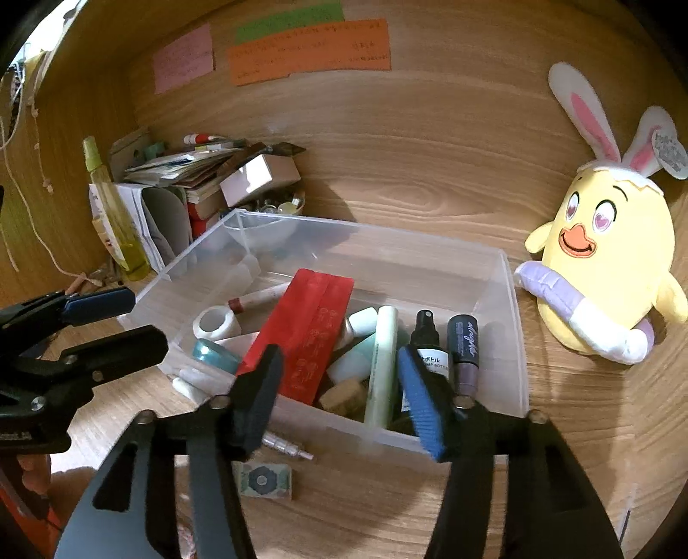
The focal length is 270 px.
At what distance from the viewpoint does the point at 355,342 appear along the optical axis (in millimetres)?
208

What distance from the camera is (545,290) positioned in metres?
0.161

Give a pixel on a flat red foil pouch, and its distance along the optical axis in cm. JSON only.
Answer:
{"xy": [308, 331], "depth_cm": 19.4}

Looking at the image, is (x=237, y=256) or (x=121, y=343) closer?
(x=121, y=343)

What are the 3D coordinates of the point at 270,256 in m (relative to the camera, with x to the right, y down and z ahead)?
(-0.073, -0.031, 0.275)

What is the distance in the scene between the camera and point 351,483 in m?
0.134

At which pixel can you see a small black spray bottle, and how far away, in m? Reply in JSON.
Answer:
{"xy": [428, 344], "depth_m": 0.167}

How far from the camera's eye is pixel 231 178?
273 mm

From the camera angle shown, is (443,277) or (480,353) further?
(443,277)

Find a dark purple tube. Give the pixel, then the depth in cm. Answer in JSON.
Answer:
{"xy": [465, 348], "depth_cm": 17.4}

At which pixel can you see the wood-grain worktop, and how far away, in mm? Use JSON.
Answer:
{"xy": [430, 181], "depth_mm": 276}

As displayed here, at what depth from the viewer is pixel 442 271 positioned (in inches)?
8.50

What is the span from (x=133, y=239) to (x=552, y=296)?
0.470 meters

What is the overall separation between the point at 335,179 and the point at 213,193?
15.3 cm

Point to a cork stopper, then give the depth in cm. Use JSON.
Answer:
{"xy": [342, 398], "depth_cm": 15.2}

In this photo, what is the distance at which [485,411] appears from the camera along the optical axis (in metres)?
0.068

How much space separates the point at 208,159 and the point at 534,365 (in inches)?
15.42

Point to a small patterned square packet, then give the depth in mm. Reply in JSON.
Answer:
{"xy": [263, 480], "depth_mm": 126}

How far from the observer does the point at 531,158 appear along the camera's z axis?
20.7 centimetres

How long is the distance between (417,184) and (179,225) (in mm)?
291

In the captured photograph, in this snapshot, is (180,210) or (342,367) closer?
(342,367)

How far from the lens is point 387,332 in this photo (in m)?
0.185

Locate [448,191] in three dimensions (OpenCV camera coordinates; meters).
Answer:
(0.126, -0.108, 0.275)
